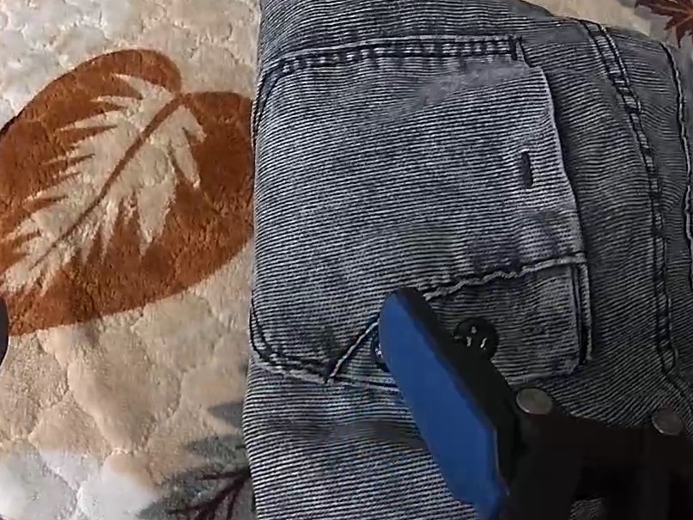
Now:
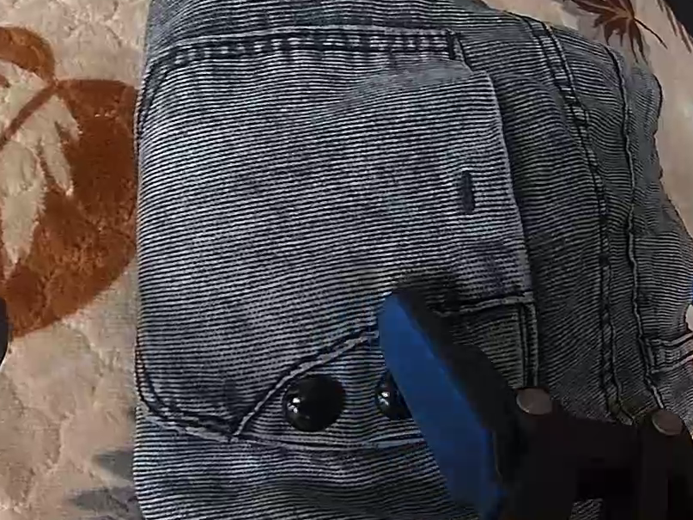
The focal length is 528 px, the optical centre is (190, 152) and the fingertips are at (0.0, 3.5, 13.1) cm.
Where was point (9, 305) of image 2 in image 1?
[142, 279]
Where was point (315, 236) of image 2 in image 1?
[398, 206]
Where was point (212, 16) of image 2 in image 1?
[311, 33]
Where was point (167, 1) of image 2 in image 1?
[274, 22]
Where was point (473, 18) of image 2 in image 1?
[534, 24]
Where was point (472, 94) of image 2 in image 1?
[529, 87]
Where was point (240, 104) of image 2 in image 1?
[335, 102]
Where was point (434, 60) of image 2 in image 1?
[498, 61]
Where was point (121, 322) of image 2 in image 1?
[239, 291]
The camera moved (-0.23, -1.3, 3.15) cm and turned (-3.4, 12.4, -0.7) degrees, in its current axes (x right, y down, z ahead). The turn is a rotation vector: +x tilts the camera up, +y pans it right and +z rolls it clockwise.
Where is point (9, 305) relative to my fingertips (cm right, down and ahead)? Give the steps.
Match in image 1: (142, 279)
Lens distortion: too large to triangulate
Depth ≈ 14.7 cm
Right of the camera ≈ -5.4 cm
Down from the camera ≈ 4.6 cm
From the fingertips = (right, down, depth) - fingertips = (-5.4, 4.6, 14.7) - (0.0, 3.5, 13.1) = (-5.4, 1.1, 1.6) cm
Would the fingertips close on that exact spot? no
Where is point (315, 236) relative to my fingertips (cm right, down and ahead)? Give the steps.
Match in image 1: (398, 206)
Lens distortion: small
With the camera's turn undone = (398, 206) rotated by (3.4, -12.4, 0.7) degrees = (274, 174)
Parallax in y = 174 - 236 = -62 px
Pixels from centre = 174 - 152 = 22 px
Depth = (focal length * move down - pixels from centre * move ahead) / parallax = (528 * (-1.3) - 22 * 3.15) / (-62) = (-686.4 - 69.3) / (-62) = -755.7 / (-62) = 12.2 cm
Right of the camera = (x - centre x) * depth / focal length = (315 - 190) * 12.2 / 528 = 2.9 cm
Down from the camera = (y - centre y) * depth / focal length = (236 - 152) * 12.2 / 528 = 1.9 cm
From the fingertips = (right, down, depth) - fingertips = (2.9, 1.9, 12.2) - (0.0, 3.5, 13.1) = (2.9, -1.6, -0.9) cm
Would the fingertips close on that exact spot? maybe
